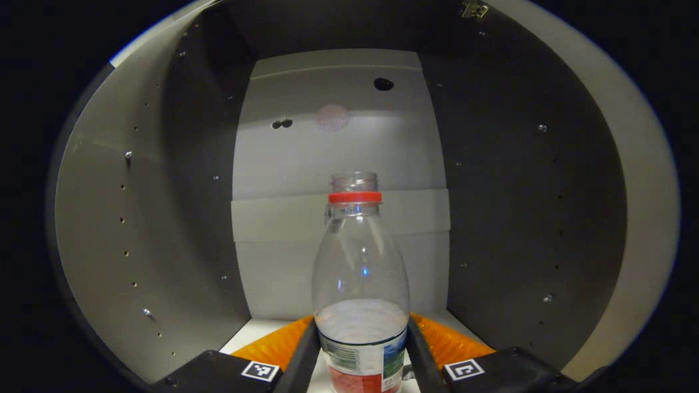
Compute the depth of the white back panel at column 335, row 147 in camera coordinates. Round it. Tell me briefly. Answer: 12 in from the camera.
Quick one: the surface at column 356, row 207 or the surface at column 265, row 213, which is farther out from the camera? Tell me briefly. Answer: It's the surface at column 265, row 213.
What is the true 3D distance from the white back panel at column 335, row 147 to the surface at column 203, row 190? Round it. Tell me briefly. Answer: roughly 8 in
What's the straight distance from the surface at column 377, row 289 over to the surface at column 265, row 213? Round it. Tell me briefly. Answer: It comes to 9 in.
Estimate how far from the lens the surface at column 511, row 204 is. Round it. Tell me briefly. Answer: Roughly 6 in from the viewpoint.
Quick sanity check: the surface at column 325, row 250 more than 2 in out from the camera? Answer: yes
